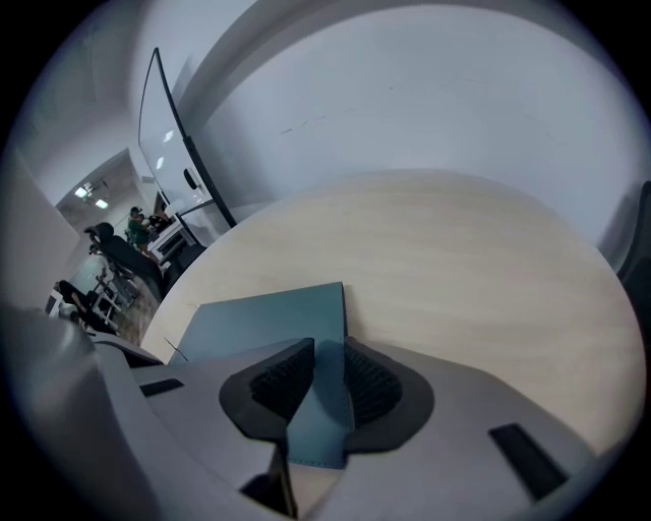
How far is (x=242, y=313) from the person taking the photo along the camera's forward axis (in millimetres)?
150

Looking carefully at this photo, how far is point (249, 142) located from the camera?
70.7 cm

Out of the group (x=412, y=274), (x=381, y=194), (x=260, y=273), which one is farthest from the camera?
(x=381, y=194)

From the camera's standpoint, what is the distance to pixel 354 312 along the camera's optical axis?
0.15m

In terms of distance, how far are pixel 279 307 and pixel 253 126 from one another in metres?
0.96

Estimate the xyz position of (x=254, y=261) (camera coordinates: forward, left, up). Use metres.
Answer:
(0.270, 0.135, -0.002)

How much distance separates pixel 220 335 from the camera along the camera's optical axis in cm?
14.0

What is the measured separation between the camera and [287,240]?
0.952ft

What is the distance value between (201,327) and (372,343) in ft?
0.64

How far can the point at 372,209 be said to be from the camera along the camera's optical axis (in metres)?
0.29

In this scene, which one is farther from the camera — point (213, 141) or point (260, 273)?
point (213, 141)

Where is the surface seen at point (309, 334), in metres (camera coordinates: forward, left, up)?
(0.121, 0.015, -0.062)

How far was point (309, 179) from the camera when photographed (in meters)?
0.72

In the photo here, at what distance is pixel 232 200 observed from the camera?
3.878ft

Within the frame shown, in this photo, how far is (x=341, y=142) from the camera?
0.53 m

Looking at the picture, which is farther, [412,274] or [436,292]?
[412,274]

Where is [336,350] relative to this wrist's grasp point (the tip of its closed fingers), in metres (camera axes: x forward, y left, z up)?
(0.004, -0.014, -0.018)

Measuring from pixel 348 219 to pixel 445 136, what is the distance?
47.6cm

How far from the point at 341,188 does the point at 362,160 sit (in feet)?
0.74

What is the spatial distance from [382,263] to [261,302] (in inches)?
5.80

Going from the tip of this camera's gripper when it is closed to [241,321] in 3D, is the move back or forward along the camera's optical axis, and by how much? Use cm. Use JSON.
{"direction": "forward", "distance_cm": 3.8}

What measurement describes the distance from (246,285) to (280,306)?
11.4cm

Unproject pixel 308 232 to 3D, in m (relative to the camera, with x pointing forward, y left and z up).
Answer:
(0.290, 0.036, 0.053)

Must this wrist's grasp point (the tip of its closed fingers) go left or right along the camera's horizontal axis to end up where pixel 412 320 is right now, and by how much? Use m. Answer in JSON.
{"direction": "right", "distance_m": 0.084}

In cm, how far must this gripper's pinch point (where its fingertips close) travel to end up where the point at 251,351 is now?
7.3

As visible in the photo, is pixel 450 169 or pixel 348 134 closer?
pixel 450 169

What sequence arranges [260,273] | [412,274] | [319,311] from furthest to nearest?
[260,273], [412,274], [319,311]
